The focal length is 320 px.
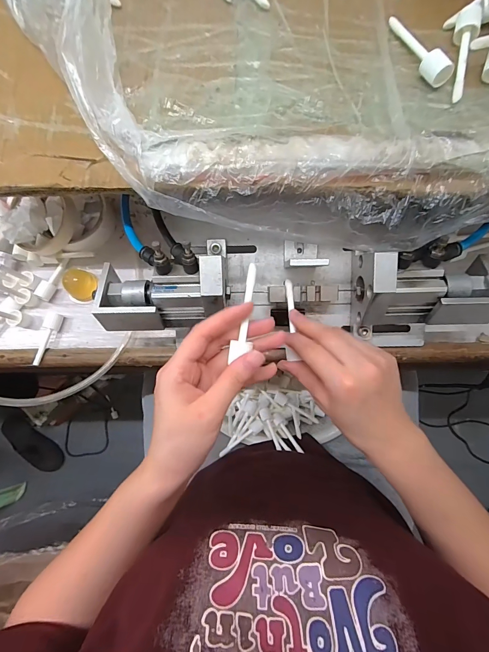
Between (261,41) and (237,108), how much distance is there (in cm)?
7.1

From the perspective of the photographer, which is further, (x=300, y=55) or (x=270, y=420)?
(x=270, y=420)

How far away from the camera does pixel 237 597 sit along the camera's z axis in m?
0.20

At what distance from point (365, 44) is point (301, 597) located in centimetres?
43.1

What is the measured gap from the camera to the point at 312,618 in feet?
0.63

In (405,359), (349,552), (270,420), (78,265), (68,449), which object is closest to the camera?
(349,552)

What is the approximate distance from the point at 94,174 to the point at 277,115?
16.0 cm

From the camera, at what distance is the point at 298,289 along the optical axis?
1.075 feet

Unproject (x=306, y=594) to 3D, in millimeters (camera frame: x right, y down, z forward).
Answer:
(39, 167, 201)

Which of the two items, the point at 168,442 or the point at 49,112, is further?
the point at 49,112

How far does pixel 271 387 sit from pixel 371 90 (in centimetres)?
43.0

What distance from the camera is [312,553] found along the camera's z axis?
0.727 ft

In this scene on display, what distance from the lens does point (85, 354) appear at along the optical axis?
1.251 ft

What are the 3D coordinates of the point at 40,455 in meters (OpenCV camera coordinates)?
(-0.657, 0.416, 1.044)

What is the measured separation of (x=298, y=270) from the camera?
356 mm

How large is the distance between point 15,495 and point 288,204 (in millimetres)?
1266

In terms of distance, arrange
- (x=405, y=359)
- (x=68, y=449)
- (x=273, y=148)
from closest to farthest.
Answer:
(x=273, y=148) < (x=405, y=359) < (x=68, y=449)

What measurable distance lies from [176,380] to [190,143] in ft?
0.60

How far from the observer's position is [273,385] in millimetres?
569

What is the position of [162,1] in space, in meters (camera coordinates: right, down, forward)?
(-0.075, -0.300, 0.300)

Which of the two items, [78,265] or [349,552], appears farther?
[78,265]

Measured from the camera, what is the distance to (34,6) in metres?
0.26

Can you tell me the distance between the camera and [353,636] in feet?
0.60
